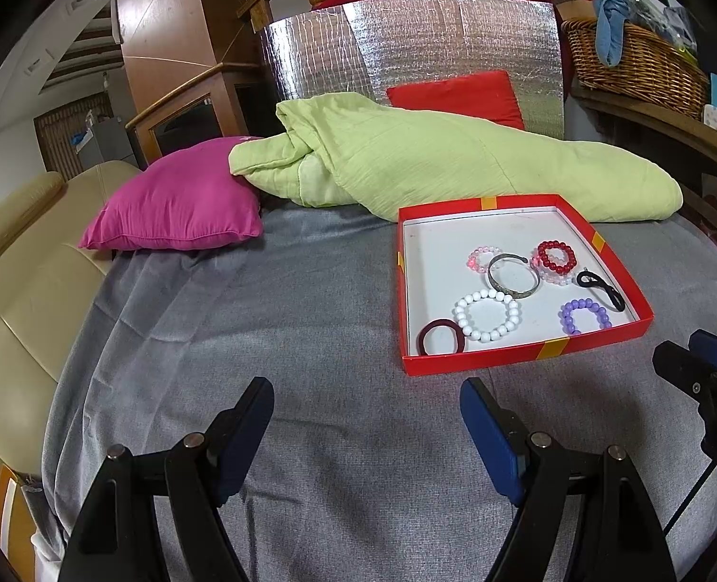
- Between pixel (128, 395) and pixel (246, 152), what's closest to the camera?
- Pixel (128, 395)
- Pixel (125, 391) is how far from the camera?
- 30.0 cm
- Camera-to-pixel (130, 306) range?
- 39.8 cm
